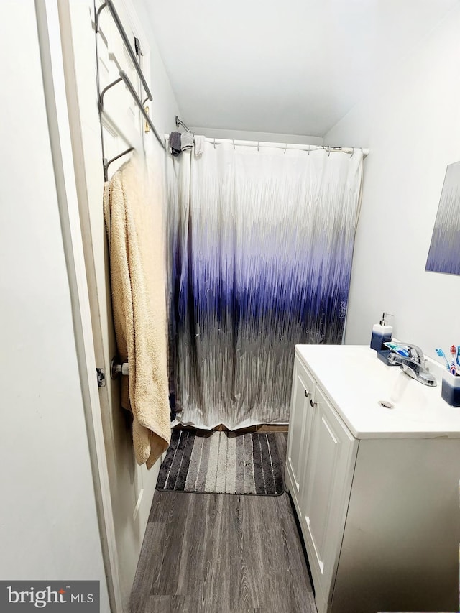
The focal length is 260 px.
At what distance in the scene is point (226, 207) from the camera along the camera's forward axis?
1629 millimetres

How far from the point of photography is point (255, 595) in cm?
107

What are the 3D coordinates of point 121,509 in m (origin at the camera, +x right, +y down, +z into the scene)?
(-0.39, 0.74, 0.94)

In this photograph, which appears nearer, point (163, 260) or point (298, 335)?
point (163, 260)

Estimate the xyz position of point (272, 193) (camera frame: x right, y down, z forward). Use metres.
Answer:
(0.27, -0.72, 1.63)

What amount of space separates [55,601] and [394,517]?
37.3 inches

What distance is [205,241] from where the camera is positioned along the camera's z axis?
1.66 m

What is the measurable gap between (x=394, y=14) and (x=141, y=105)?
1.12 meters

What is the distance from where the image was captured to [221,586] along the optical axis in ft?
3.60

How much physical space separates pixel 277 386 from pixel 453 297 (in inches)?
48.3

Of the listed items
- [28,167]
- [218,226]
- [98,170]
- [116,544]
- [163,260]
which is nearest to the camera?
[28,167]

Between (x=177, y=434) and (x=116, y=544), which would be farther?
(x=177, y=434)

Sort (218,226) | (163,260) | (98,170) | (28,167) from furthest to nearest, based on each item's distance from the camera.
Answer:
(218,226) > (163,260) > (98,170) > (28,167)

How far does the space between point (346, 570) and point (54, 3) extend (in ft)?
5.62

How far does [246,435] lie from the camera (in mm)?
1938

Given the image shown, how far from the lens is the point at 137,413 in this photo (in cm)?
81

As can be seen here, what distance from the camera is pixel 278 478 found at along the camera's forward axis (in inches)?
62.6

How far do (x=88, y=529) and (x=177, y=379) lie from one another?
1.20m

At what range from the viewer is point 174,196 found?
1609 millimetres

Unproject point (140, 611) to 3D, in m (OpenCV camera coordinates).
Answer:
(-0.35, 1.20, 1.01)

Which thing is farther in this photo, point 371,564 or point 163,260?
point 163,260

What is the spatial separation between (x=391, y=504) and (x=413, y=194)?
4.24 ft

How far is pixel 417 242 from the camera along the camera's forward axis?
3.98 ft
